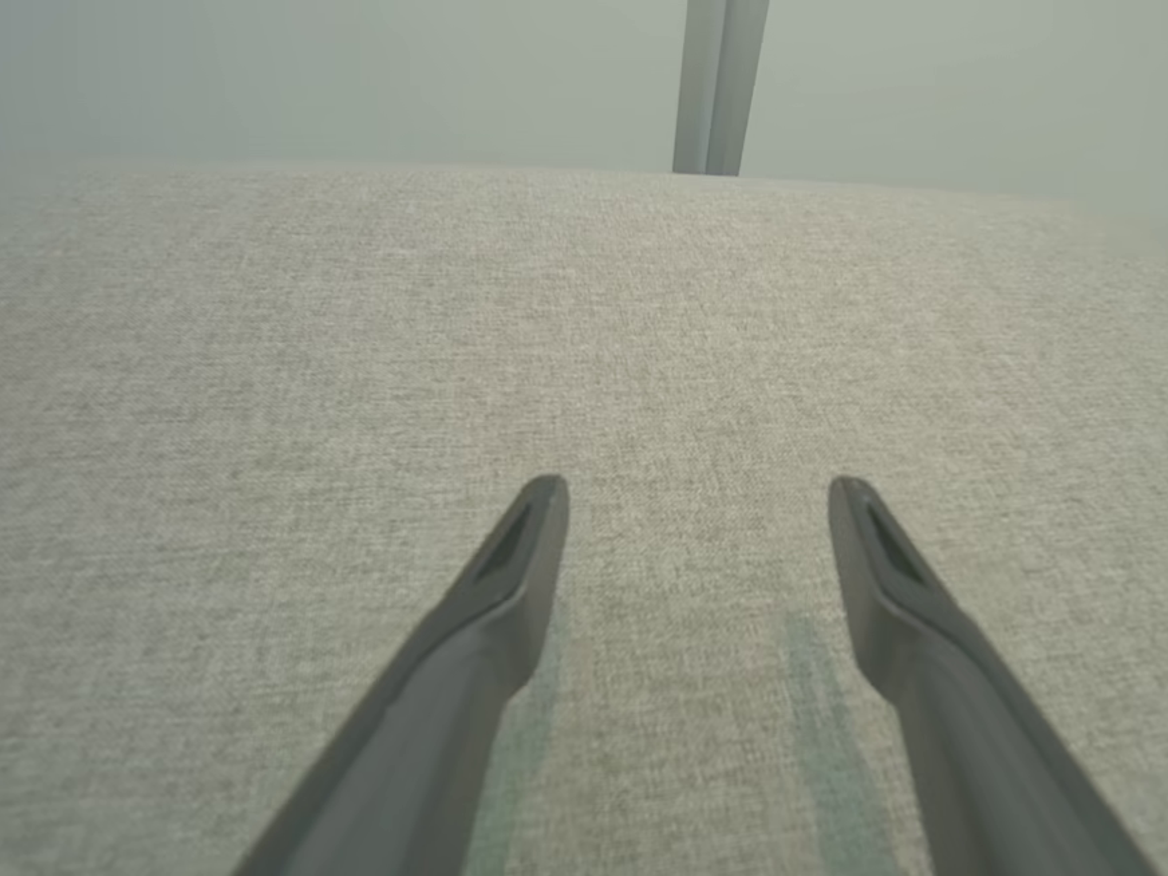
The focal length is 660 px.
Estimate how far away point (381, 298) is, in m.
0.178
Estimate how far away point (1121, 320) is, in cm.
21.9
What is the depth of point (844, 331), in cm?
19.1
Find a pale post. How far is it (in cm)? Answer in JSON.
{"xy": [722, 81], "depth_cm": 54.9}
